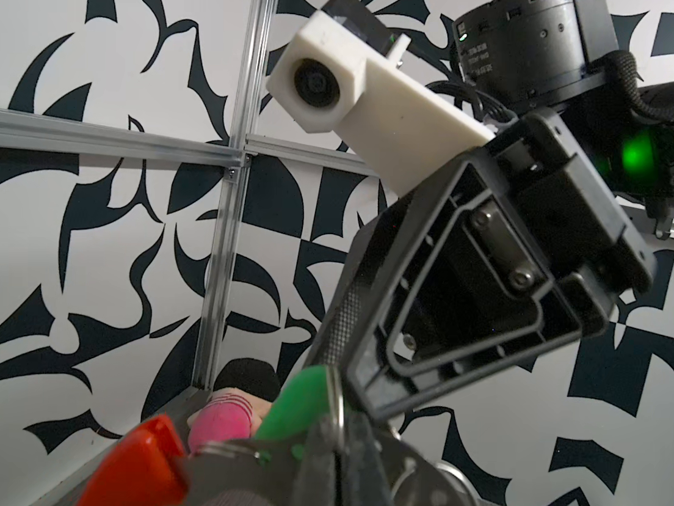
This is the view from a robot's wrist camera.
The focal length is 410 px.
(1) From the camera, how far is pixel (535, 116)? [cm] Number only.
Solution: 13.2
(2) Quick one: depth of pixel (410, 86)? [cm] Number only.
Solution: 15.0
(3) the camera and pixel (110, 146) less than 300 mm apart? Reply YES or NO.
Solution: NO
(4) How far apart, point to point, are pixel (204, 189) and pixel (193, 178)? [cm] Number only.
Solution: 3.9
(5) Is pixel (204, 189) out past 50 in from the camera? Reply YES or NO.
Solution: NO
